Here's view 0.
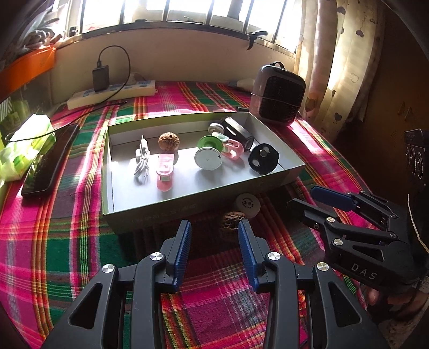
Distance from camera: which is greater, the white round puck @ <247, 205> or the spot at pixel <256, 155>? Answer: spot at pixel <256, 155>
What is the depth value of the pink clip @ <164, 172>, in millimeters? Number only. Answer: 160
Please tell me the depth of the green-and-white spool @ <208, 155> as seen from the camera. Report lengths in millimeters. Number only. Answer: 194
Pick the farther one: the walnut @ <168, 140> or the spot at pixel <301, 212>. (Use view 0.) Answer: walnut @ <168, 140>
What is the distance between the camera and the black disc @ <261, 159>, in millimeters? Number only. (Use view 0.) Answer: 221
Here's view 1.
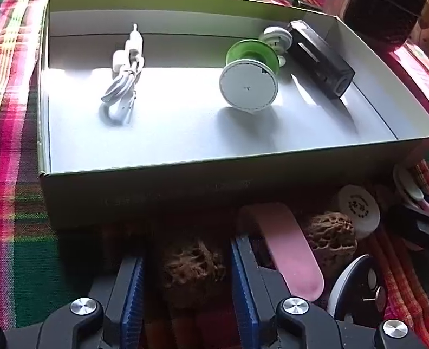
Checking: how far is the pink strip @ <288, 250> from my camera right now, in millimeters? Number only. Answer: 123
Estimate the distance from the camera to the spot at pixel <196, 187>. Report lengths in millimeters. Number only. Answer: 127
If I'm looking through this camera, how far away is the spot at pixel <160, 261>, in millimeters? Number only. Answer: 113
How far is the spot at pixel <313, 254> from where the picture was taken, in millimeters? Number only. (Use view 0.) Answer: 155
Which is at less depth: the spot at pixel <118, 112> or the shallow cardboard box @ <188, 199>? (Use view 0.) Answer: shallow cardboard box @ <188, 199>
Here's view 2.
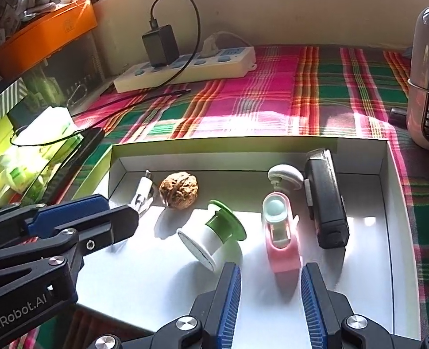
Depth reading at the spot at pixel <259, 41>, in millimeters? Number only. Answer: 470
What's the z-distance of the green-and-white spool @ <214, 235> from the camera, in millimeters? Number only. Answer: 158
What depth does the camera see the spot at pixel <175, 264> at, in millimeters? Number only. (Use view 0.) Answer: 74
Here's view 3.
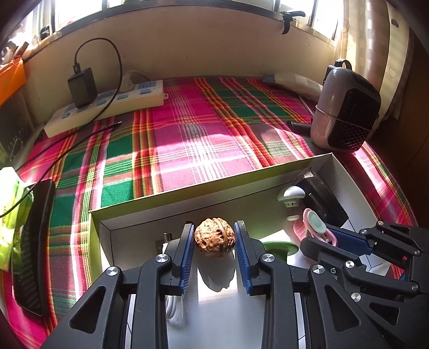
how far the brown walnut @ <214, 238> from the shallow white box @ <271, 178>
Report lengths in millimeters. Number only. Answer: 78
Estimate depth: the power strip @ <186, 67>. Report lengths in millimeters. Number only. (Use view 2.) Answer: 406
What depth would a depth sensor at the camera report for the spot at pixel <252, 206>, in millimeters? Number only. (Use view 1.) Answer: 135
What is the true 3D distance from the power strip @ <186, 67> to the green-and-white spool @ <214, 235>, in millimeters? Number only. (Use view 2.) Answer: 325
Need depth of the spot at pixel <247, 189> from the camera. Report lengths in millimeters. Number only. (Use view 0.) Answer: 173
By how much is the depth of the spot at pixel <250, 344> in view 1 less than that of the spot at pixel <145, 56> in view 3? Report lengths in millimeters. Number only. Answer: 210
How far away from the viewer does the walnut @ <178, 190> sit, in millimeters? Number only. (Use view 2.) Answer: 202
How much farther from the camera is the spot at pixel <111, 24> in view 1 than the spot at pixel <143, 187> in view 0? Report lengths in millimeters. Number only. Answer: 28
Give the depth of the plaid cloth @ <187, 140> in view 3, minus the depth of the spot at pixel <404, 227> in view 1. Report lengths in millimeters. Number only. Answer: 38
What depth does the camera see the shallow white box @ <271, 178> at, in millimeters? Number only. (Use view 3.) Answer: 146
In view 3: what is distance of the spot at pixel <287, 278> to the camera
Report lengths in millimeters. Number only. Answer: 59
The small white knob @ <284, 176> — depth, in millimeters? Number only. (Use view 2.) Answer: 180
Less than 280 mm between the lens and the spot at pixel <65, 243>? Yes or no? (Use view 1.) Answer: yes
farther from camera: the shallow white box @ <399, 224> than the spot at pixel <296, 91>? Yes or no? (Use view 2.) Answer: no
